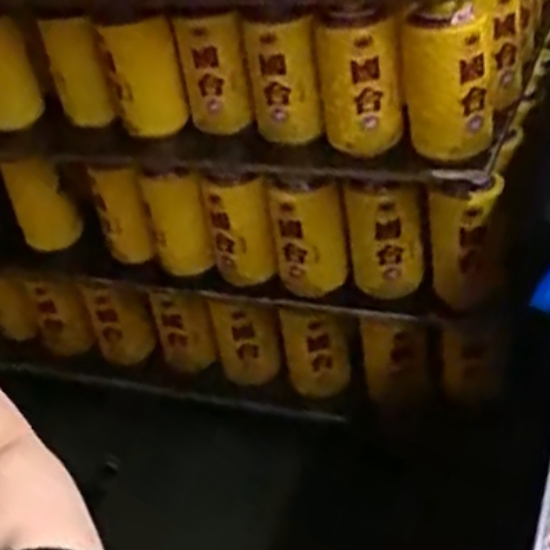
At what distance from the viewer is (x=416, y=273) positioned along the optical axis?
45.15 inches

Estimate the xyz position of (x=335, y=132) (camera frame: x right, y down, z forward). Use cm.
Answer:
(6.9, -16.1, 105.5)

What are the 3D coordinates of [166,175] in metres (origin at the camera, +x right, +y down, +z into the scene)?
(-0.137, -0.127, 1.196)

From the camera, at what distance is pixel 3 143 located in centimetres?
134.4

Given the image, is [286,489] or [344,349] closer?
[344,349]

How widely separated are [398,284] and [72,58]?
0.508 meters

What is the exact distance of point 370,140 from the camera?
103.8 centimetres

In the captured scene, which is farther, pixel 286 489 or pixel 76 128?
pixel 286 489

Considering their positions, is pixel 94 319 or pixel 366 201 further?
pixel 94 319

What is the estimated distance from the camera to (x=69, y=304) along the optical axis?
1438 millimetres

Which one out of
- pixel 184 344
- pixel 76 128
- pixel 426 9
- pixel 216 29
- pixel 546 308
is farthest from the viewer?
pixel 184 344

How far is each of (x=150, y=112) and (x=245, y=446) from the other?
1.809 ft

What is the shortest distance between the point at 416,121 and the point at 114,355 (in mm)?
664

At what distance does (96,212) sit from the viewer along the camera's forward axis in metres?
1.336

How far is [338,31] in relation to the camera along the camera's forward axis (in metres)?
0.985

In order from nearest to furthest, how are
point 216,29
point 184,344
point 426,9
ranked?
point 426,9
point 216,29
point 184,344

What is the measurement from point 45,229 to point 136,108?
325mm

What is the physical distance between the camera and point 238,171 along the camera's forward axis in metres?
1.138

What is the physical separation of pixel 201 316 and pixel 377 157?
0.425 metres

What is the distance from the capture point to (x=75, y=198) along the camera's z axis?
53.06 inches

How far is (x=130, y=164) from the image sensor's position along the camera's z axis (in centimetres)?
122.6

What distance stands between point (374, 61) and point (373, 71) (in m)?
0.012

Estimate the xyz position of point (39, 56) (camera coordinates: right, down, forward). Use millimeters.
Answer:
(-313, -291, 1245)
